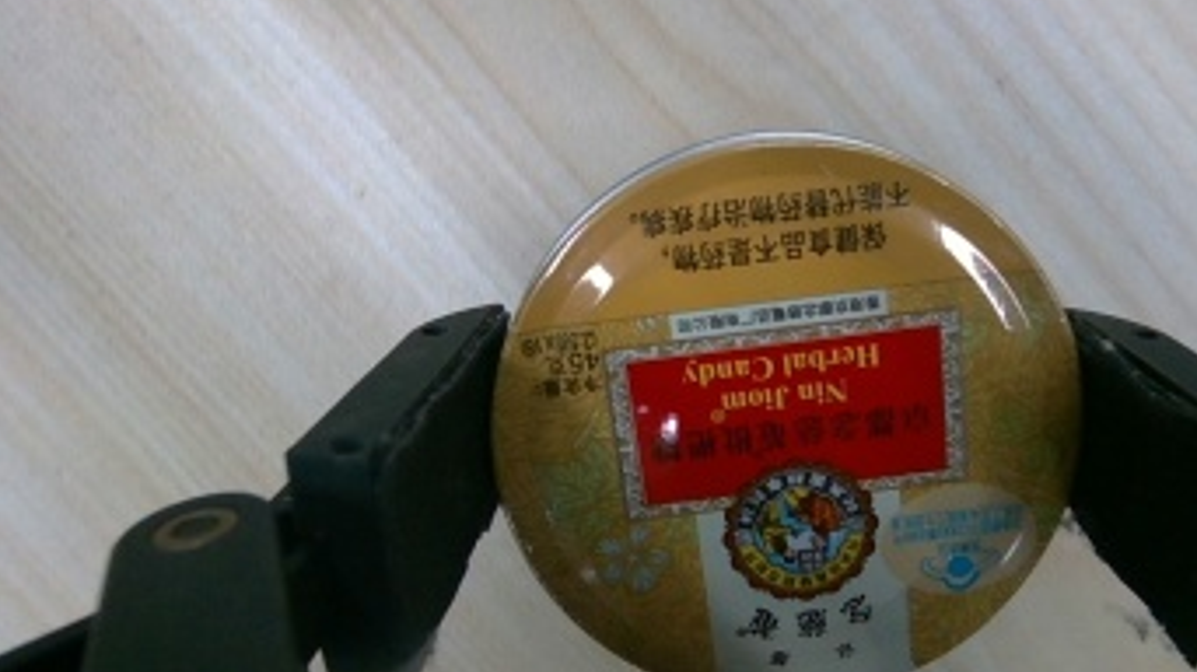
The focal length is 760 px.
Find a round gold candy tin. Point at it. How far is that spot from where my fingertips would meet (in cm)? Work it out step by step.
Where the fingertips would meet: at (772, 351), depth ~ 11.2 cm
Round gold candy tin: at (789, 407), depth ~ 7.7 cm
Ahead = object depth - fingertip depth = 7.7 - 11.2 = -3.5 cm
Right of the fingertips ~ -0.1 cm
Down from the fingertips ~ 0.4 cm
Distance = sqrt(ahead**2 + right**2 + down**2) = sqrt((-3.5)**2 + (-0.1)**2 + 0.4**2) = 3.5 cm
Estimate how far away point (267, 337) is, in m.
0.134
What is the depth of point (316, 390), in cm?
13.6
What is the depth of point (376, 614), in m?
0.064
